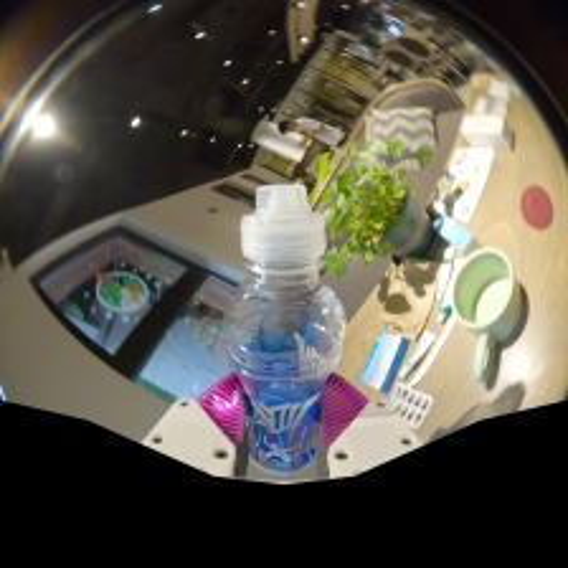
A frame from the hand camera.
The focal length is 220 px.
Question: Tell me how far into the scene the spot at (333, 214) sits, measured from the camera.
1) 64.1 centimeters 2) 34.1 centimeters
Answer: 2)

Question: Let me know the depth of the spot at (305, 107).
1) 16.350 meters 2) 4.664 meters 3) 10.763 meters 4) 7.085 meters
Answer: 2)

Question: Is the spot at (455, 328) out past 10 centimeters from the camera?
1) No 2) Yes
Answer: 2)

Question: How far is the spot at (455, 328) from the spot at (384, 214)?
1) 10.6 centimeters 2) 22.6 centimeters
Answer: 2)

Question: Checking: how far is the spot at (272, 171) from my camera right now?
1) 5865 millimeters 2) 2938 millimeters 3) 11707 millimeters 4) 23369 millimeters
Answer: 1)

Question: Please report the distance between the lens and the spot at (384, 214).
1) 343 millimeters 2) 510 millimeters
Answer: 1)

